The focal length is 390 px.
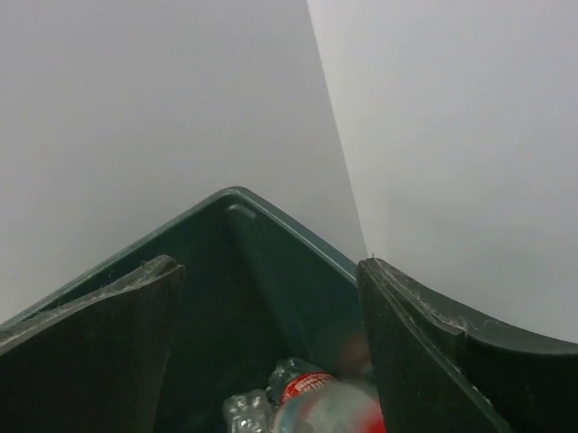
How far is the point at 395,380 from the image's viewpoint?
11.2cm

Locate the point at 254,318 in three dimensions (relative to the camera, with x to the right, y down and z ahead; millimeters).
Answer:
(-40, 118, 451)

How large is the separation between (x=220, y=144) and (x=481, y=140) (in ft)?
0.885

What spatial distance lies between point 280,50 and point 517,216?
0.989 ft

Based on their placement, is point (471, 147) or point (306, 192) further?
point (306, 192)

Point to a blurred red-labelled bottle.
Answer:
[321,401]

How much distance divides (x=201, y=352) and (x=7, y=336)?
385mm

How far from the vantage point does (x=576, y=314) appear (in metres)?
0.373

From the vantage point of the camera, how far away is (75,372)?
74 mm

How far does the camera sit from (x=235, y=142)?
460 millimetres

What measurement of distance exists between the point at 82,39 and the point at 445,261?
1.515 ft

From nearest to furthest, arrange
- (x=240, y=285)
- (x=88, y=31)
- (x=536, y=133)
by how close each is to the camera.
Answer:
(x=536, y=133), (x=88, y=31), (x=240, y=285)

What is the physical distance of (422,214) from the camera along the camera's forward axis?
0.485 meters

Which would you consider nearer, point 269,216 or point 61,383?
point 61,383

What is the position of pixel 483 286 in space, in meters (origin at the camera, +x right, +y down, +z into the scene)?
(0.226, 0.081, 0.462)

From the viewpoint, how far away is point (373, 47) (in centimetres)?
39.8

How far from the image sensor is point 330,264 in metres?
0.266

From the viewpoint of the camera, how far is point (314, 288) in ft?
1.023
